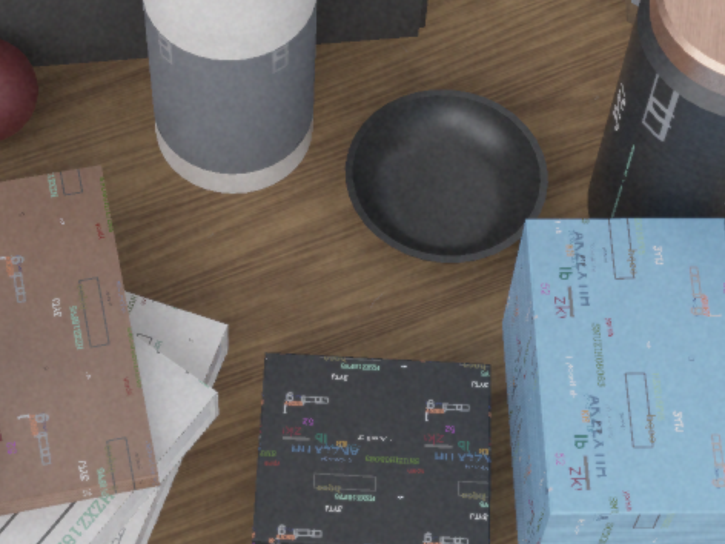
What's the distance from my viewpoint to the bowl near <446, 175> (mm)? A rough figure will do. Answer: Close to 778 mm.
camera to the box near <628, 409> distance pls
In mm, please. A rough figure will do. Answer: Estimated at 645 mm.
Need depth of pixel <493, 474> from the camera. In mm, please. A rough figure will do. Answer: 721 mm from the camera.
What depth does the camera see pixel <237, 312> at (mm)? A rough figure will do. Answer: About 749 mm from the camera.
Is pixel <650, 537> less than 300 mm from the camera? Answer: no
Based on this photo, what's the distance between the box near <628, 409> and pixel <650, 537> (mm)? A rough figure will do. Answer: 43 mm or so.
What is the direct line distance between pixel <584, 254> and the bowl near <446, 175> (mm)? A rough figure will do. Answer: I'd say 119 mm.
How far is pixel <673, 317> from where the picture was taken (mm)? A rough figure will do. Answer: Depth: 662 mm.
